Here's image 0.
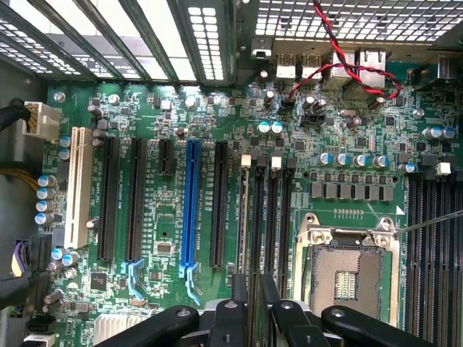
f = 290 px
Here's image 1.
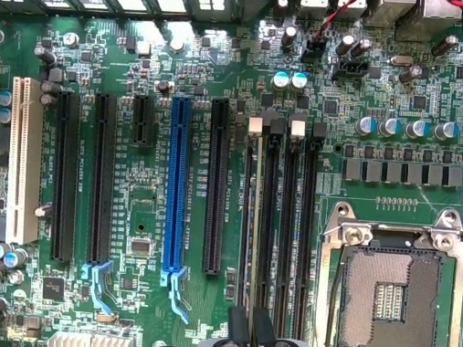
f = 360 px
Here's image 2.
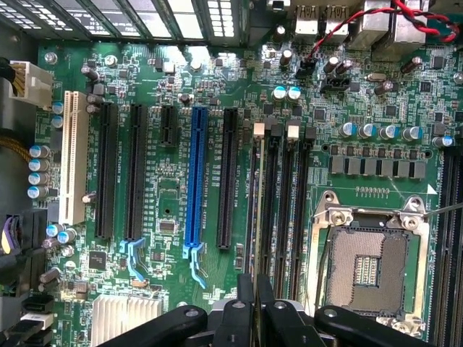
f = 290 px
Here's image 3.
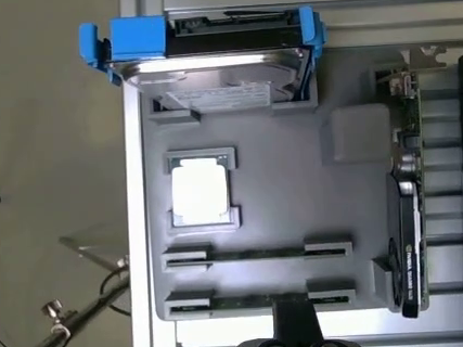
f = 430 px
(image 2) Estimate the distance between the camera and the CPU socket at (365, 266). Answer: approximately 18.7 cm
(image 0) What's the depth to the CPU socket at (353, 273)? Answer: approximately 20.8 cm
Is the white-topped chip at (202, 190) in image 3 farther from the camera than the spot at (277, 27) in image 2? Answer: yes
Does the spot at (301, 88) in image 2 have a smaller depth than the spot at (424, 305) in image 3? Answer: yes
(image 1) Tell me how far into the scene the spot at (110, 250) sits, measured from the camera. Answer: approximately 19.4 cm
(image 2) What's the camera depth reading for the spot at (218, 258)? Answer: approximately 19.3 cm
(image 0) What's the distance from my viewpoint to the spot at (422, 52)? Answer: approximately 18.6 cm
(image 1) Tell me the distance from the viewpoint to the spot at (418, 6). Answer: approximately 16.6 cm
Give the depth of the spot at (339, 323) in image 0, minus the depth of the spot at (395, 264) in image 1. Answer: -10.3 cm
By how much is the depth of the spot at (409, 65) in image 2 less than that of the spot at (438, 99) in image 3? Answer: 16.2 cm
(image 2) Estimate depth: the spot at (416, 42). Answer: approximately 15.5 cm
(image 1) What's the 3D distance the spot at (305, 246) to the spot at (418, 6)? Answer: approximately 12.5 cm
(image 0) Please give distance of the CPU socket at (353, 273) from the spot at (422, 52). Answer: approximately 16.0 cm
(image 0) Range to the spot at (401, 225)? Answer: approximately 20.9 cm
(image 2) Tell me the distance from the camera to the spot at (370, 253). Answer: approximately 18.7 cm
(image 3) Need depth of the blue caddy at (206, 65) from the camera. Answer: approximately 20.6 cm
